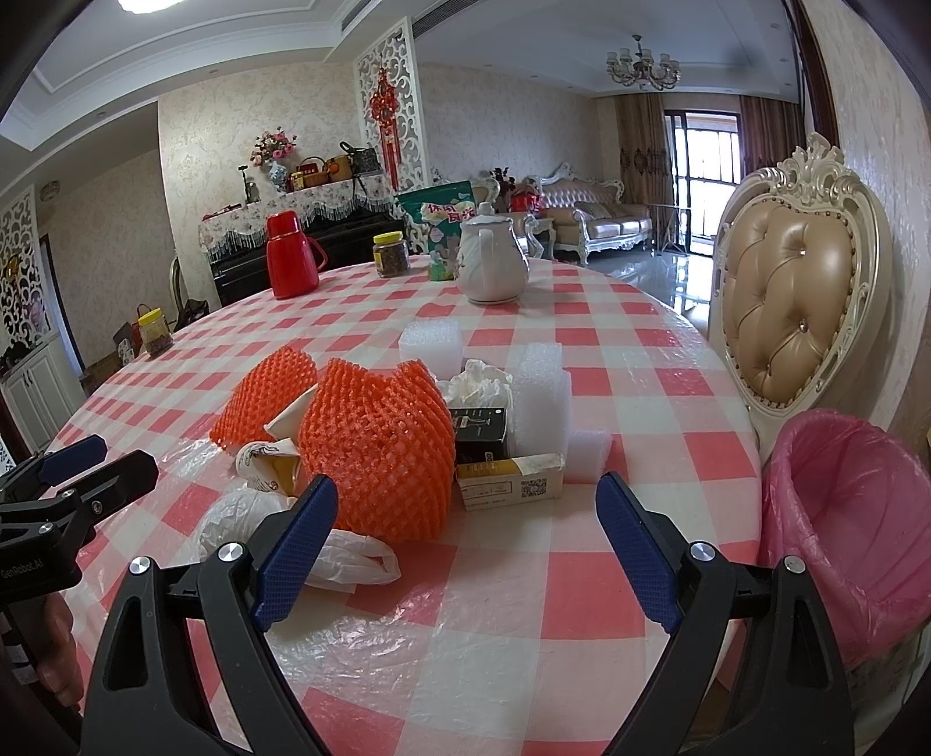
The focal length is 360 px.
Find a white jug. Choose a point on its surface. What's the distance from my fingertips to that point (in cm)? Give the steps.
Where the fingertips would meet: pixel (472, 482), depth ≈ 12.9 cm
White jug: pixel (493, 271), depth ≈ 54.4 cm
Ahead = object depth - fingertip depth = 54.4 - 12.9 = 41.5 cm
Right of the fingertips ≈ 3.6 cm
Down from the fingertips ≈ -21.2 cm
Straight-line distance = √(ahead² + right² + down²) = √(41.5² + 3.6² + (-21.2)²) = 46.7 cm
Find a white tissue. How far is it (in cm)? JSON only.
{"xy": [350, 560], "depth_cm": 17.2}
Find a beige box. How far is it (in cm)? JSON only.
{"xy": [522, 478], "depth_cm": 21.6}
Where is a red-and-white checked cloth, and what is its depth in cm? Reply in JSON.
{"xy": [512, 639], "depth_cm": 14.9}
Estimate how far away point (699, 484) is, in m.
0.214
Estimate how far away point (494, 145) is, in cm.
354.0
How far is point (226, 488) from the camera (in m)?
0.263
